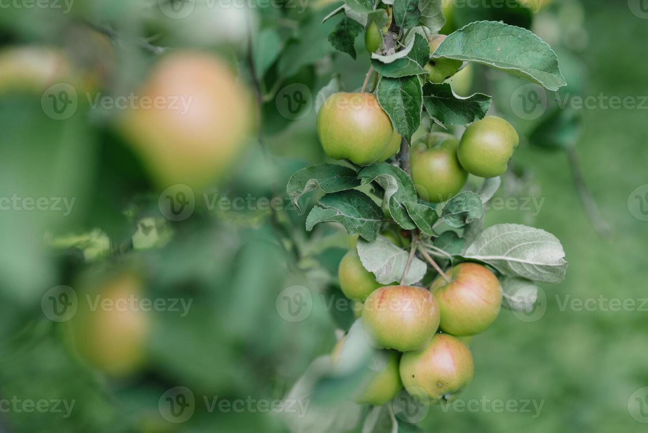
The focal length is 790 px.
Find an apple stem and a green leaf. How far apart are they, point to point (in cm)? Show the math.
Apple stem: pixel (409, 259), depth ≈ 59.8 cm
Green leaf: pixel (505, 51), depth ≈ 55.9 cm
Difference across the image ≈ 16.1 cm
Depth difference = 59.8 − 55.9 = 3.9 cm
Total distance = √(difference across the image² + depth difference²) = √(16.1² + 3.9²) = 16.6 cm
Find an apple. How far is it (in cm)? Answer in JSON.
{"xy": [190, 120], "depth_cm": 36.7}
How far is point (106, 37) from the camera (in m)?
0.367
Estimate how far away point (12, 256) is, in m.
0.322
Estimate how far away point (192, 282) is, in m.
0.375
